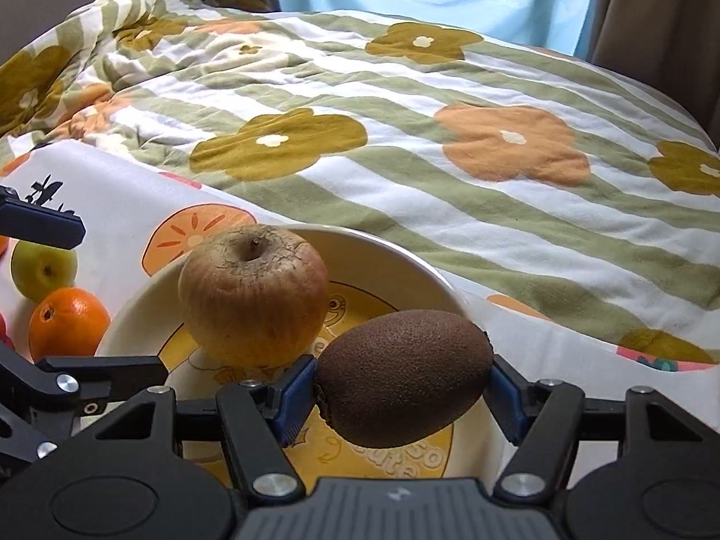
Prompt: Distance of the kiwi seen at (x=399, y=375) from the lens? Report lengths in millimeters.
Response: Depth: 116 mm.

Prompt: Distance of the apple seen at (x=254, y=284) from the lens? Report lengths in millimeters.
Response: Depth: 167 mm.

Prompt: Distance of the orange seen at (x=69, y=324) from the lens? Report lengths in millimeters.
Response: Depth: 175 mm.

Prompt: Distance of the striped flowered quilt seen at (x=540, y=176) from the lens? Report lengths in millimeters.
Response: Depth: 630 mm.

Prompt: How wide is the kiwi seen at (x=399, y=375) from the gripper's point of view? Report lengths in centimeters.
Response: Something like 4.0 cm.

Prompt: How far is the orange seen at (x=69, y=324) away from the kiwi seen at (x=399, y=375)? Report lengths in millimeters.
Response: Estimated: 186 mm.

